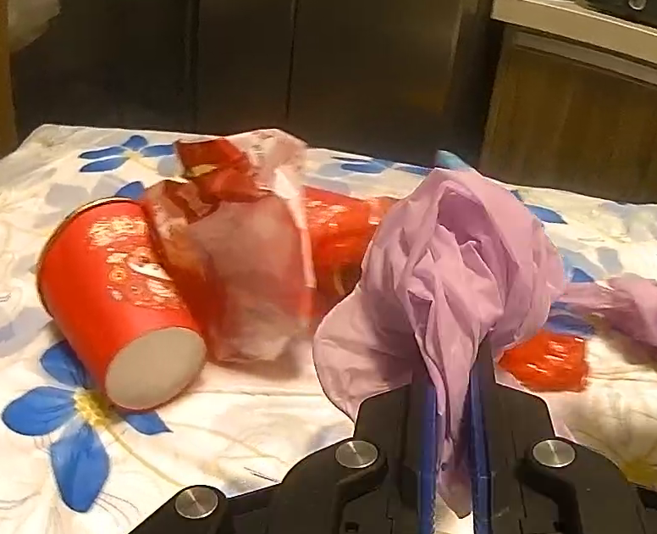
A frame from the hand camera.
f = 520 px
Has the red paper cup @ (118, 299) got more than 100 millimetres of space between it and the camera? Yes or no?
yes
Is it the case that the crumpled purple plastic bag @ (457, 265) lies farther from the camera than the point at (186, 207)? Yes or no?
no
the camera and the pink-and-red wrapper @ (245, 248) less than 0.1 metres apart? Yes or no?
no
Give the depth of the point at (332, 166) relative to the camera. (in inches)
Looks like 18.4 inches.
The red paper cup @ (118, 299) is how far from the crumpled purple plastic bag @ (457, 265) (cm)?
About 15.8 centimetres.
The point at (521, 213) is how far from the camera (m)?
That's 0.118 metres.
